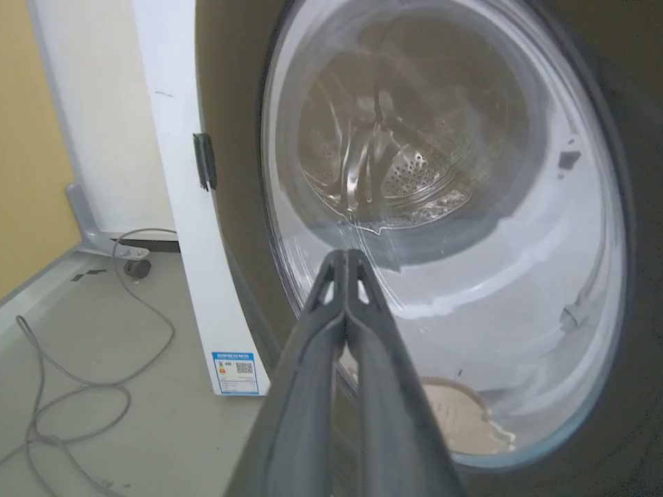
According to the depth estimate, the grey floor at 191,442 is 598 mm from the camera.
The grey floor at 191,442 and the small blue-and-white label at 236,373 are 139 mm apart.
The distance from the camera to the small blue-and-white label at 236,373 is 603 mm.
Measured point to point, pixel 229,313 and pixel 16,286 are 668 mm apart.
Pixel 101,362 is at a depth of 747 mm.
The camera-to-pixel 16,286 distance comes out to 828 mm.
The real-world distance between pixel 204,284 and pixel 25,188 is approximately 666 mm.
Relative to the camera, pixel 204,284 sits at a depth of 506 mm.
